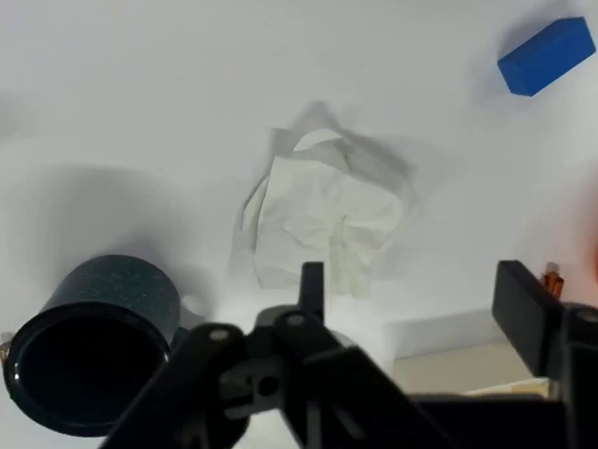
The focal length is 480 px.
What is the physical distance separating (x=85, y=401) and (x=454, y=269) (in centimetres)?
31.9

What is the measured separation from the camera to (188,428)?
88 millimetres

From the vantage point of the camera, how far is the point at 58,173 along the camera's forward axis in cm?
36.9

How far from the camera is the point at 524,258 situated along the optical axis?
44.7cm

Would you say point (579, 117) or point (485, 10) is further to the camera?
point (579, 117)

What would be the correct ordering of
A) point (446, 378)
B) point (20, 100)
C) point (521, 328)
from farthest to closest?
point (446, 378) → point (20, 100) → point (521, 328)

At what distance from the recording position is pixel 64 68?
1.134 feet

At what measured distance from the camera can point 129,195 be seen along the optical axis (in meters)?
0.38

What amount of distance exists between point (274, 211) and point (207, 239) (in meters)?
0.06

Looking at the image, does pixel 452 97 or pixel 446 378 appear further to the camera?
pixel 446 378

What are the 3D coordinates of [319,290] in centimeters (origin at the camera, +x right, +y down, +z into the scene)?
(0.6, 2.0, 14.3)

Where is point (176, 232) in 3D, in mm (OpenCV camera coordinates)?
(-98, 6, 395)

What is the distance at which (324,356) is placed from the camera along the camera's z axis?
10.0 centimetres

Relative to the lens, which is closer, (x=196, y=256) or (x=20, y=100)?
(x=20, y=100)

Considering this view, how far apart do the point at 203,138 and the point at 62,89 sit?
0.330 ft

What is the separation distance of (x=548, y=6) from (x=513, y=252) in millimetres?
211

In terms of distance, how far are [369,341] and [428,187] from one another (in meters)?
0.16

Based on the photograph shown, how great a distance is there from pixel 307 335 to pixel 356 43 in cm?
30.0

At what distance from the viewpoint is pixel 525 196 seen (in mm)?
426

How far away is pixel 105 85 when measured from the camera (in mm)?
353

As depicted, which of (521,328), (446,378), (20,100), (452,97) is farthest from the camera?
(446,378)

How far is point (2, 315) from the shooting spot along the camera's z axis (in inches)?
15.72

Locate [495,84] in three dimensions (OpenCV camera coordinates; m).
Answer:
(0.161, -0.115, 0.389)
